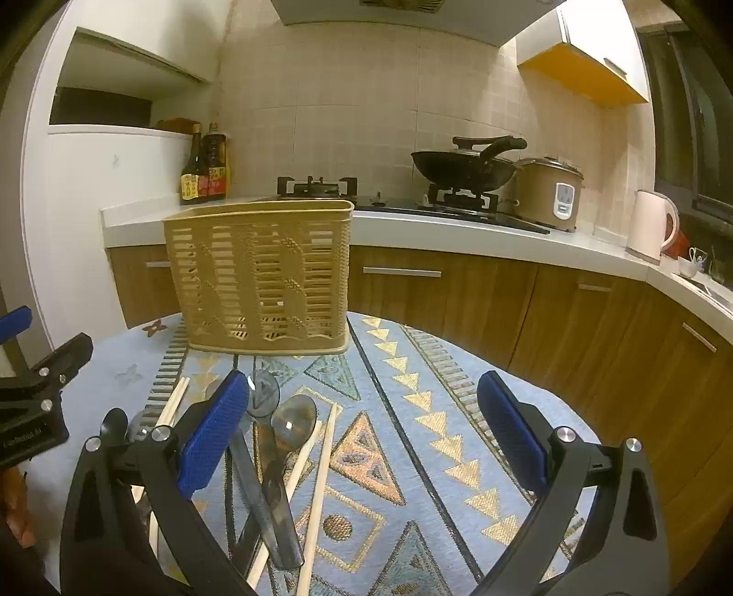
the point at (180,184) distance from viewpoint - 0.752 m
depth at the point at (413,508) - 0.141 m
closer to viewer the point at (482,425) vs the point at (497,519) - The point at (497,519)
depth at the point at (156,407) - 0.189 m
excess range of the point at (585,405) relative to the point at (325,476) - 0.566 m
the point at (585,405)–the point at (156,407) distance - 1.150 m
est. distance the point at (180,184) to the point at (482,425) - 1.034 m
